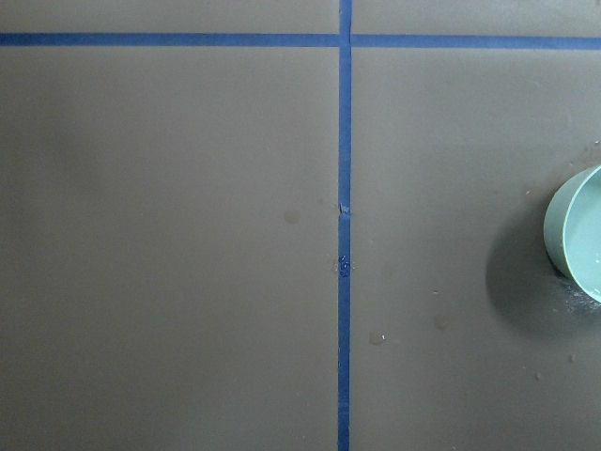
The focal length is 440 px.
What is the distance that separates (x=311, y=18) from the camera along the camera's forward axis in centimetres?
34.0

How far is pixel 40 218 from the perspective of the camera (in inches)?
13.58

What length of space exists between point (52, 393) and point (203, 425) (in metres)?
0.127

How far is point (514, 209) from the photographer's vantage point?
1.185 feet

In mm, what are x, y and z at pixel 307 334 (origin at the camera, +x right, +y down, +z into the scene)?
(5, 88, 363)

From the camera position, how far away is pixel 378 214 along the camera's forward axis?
1.171 feet

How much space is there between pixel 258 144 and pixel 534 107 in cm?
22.6

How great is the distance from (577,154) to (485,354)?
0.183 meters

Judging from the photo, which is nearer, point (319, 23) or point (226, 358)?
point (319, 23)

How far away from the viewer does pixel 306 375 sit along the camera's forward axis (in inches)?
14.44

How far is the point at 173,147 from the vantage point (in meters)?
0.344

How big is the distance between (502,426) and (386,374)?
0.375 ft

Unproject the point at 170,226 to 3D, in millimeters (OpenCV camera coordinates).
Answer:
(-105, -1, 350)

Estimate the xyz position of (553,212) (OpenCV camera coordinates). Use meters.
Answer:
(0.203, -0.012, 0.350)

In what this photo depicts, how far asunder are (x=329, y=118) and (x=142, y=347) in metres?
0.240

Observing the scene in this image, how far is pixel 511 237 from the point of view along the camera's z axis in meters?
0.363

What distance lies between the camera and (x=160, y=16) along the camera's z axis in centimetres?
33.4

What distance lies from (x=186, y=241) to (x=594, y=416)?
1.262 feet

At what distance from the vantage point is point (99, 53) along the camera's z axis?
33.5cm
